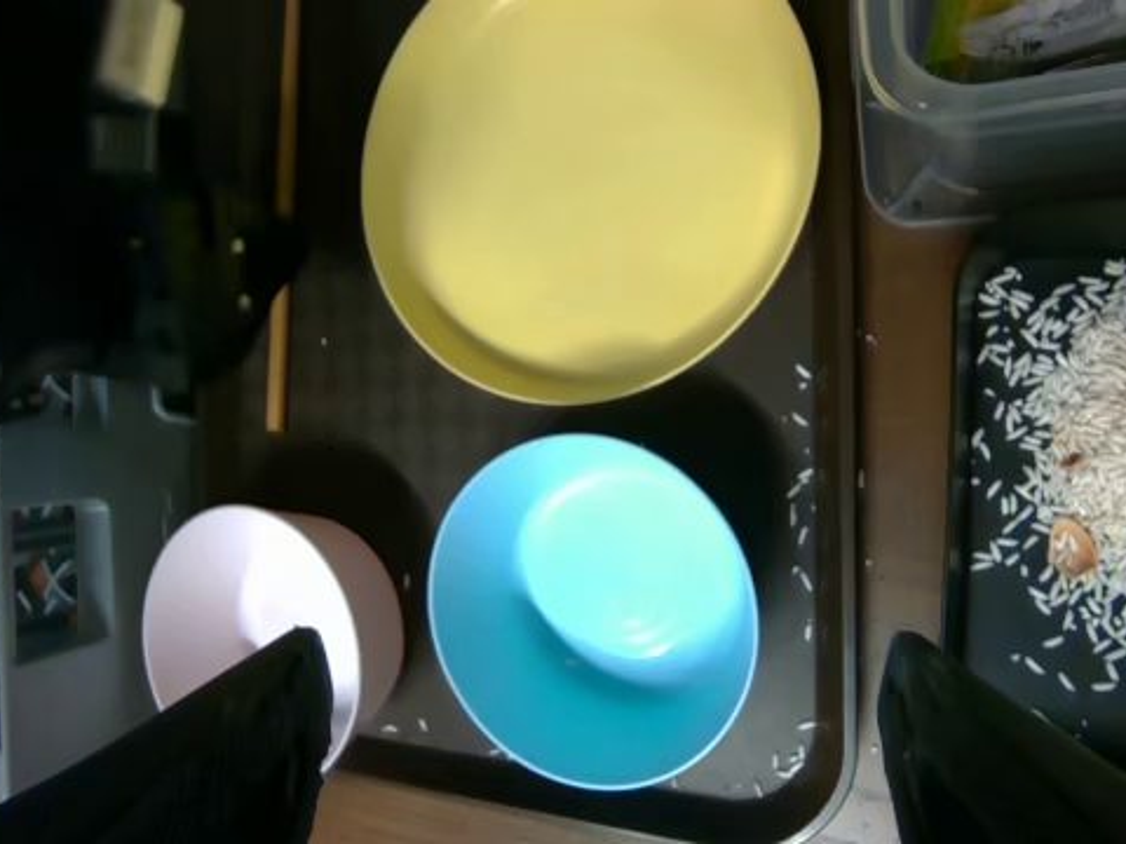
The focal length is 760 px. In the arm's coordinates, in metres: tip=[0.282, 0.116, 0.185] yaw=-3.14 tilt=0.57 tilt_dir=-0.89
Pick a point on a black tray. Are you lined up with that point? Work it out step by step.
Black tray: pixel (1049, 242)
Going straight down, the gripper lands at: (799, 520)
Gap right in the picture ≈ 0.078 m
Gap up in the picture ≈ 0.094 m
Picture right, in the arm's axes = (cos(yaw), sin(yaw)) = (cos(-3.14), sin(-3.14)) = (-1.000, -0.002)
Picture up, in the arm's axes = (-sin(yaw), cos(yaw)) = (0.002, -1.000)
Move = gap right × picture right + gap up × picture up = 0.078 × (-1.000, -0.002) + 0.094 × (0.002, -1.000) = (-0.078, -0.094) m
Goal = tip + move = (0.282, 0.116) + (-0.078, -0.094) = (0.204, 0.022) m
Distance to move = √((-0.078)² + (-0.094)²) = 0.122 m
Lined up (within 0.02 m)? 0.122 ≥ 0.02, so no
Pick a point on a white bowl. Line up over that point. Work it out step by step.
White bowl: pixel (266, 573)
Going straight down, the gripper lands at: (799, 520)
Gap right in the picture ≈ -0.234 m
Gap up in the picture ≈ -0.036 m
Picture right, in the arm's axes = (cos(yaw), sin(yaw)) = (cos(-3.14), sin(-3.14)) = (-1.000, -0.002)
Picture up, in the arm's axes = (-sin(yaw), cos(yaw)) = (0.002, -1.000)
Move = gap right × picture right + gap up × picture up = -0.234 × (-1.000, -0.002) + (-0.036) × (0.002, -1.000) = (0.234, 0.036) m
Goal = tip + move = (0.282, 0.116) + (0.234, 0.036) = (0.516, 0.152) m
Distance to move = √(0.234² + 0.036²) = 0.237 m
Lined up before the move (within 0.02 m)? 0.237 ≥ 0.02, so no
